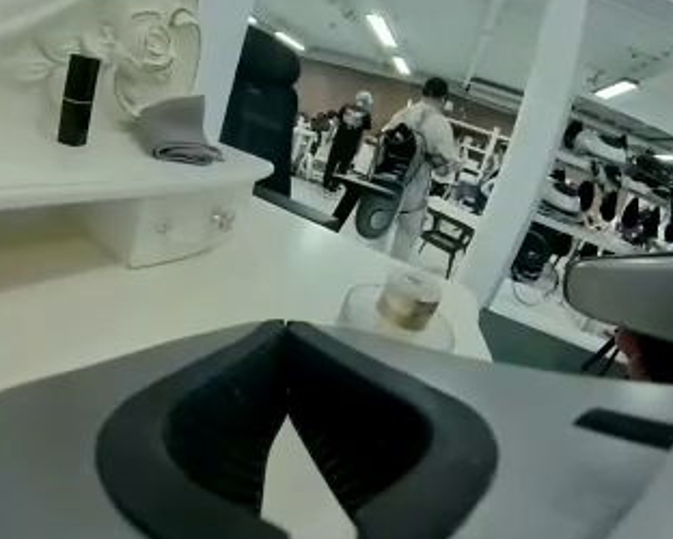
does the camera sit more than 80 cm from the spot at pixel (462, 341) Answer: no
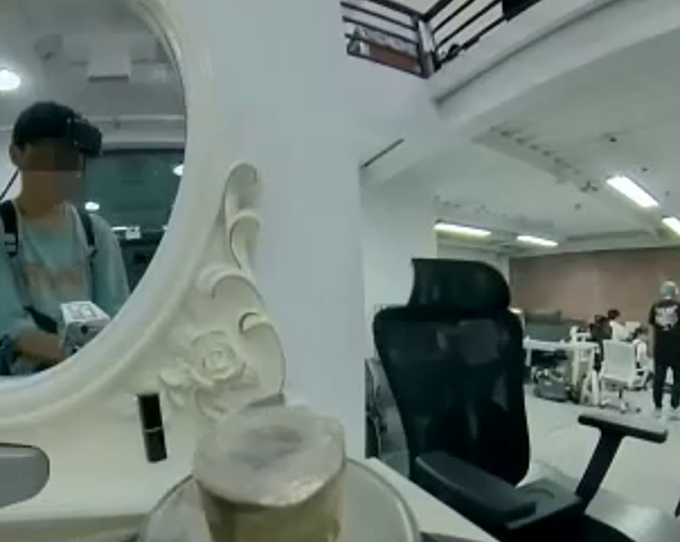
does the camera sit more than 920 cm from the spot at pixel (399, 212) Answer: no
